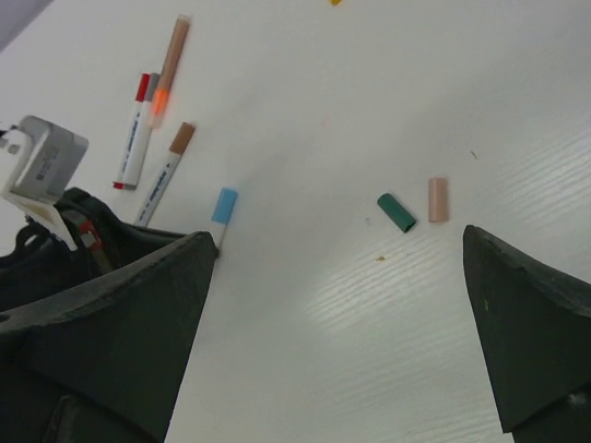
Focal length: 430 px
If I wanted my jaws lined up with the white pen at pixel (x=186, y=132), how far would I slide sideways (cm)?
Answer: 15.1 centimeters to the left.
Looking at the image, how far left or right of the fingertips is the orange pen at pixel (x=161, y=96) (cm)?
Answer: 18.5 centimeters to the left.
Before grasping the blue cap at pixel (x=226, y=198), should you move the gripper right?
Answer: Nope.
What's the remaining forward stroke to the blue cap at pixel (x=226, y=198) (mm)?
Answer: About 155 millimeters.
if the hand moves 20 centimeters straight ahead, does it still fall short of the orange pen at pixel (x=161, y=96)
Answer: Yep.
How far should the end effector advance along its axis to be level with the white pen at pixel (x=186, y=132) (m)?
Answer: About 0.220 meters.
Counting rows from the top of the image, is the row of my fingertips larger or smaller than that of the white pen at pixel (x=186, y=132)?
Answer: Larger.
